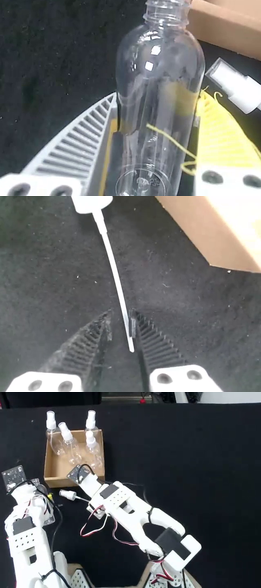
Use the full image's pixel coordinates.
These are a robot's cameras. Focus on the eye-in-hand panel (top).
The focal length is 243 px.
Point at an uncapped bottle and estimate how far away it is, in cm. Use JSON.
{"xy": [161, 47], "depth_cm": 10.4}
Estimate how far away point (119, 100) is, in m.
0.117
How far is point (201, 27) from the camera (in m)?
0.170
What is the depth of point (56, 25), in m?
0.194
